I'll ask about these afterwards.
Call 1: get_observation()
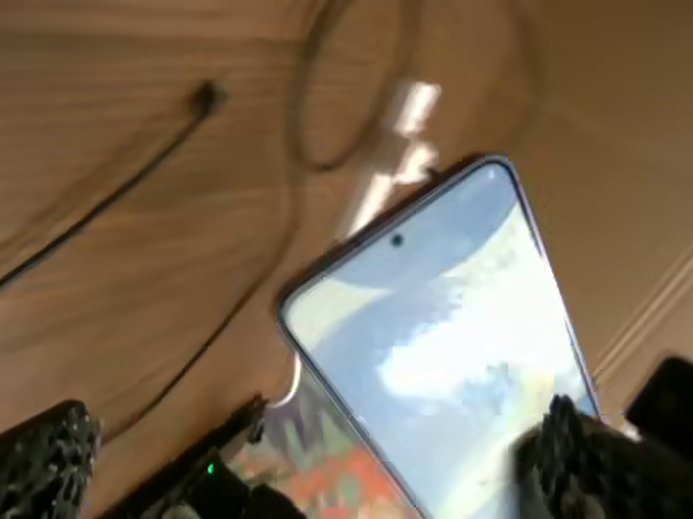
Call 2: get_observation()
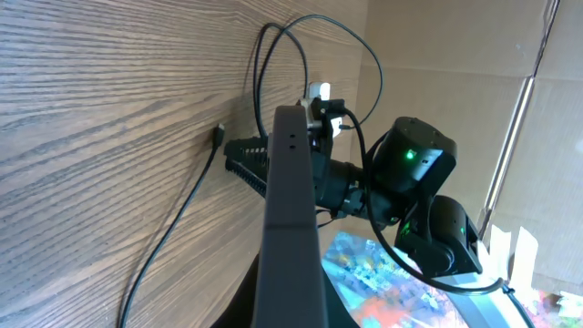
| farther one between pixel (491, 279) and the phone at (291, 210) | pixel (491, 279) |
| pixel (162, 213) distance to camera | 0.300 m |
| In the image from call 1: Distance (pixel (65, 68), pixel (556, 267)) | 0.854 m |
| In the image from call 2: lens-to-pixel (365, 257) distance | 1.143 m |
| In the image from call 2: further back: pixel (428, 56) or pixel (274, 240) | pixel (428, 56) |
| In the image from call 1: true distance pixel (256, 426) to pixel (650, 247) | 0.704 m |
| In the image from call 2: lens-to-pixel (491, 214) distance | 0.886 m |
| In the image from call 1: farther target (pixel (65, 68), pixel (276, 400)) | pixel (276, 400) |
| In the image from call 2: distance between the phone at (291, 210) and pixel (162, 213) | 0.258 m |
